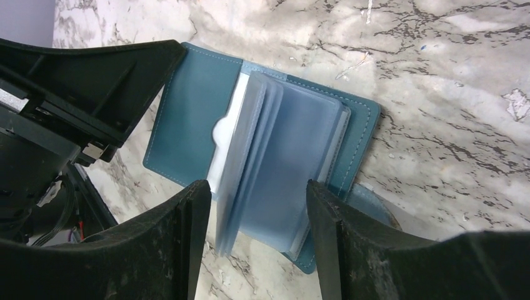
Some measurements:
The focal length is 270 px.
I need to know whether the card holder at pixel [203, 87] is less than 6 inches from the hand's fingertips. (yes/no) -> Yes
